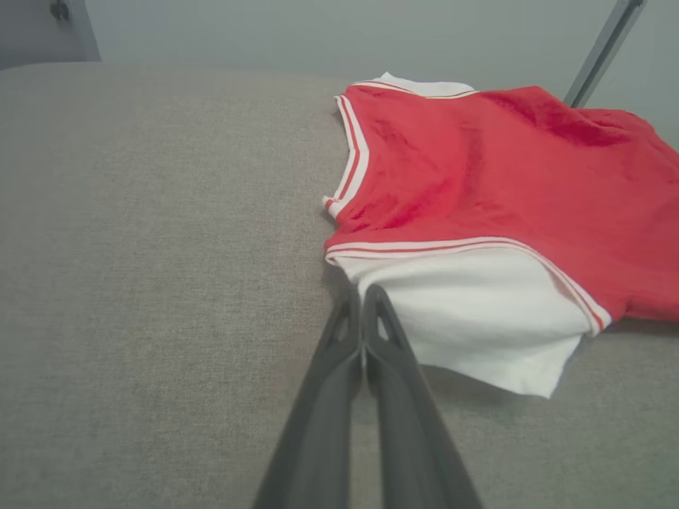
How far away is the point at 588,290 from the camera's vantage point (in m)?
0.191

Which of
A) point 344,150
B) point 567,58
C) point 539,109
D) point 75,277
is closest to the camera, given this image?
point 75,277

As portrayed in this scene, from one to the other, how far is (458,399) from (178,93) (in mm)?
344

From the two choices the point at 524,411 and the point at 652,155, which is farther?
the point at 652,155

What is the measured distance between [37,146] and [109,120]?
0.175 feet

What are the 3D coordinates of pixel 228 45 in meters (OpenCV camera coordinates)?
(-0.195, -0.371, 0.644)

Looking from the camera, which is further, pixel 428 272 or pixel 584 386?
pixel 584 386

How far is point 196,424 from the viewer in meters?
0.150

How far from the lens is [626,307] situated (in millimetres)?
192

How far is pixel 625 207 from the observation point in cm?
26.3

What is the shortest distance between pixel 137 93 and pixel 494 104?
337 millimetres

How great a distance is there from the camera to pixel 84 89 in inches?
12.84

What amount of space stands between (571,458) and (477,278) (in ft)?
0.336

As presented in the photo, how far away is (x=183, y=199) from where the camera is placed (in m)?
0.231

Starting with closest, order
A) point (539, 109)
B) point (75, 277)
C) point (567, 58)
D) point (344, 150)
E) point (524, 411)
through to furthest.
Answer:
point (524, 411), point (75, 277), point (344, 150), point (539, 109), point (567, 58)

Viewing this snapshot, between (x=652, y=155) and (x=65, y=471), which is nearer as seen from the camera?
(x=65, y=471)

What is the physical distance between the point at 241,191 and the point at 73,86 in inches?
8.76

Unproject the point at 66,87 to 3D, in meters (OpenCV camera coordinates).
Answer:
(-0.244, -0.150, 0.327)

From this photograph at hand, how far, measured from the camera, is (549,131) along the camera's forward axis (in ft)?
1.087

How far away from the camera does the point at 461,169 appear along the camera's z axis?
0.277 metres

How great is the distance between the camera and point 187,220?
0.219 metres

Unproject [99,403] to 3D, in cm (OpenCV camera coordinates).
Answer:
(-10.3, 6.4, 15.2)

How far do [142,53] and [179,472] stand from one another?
72.7cm
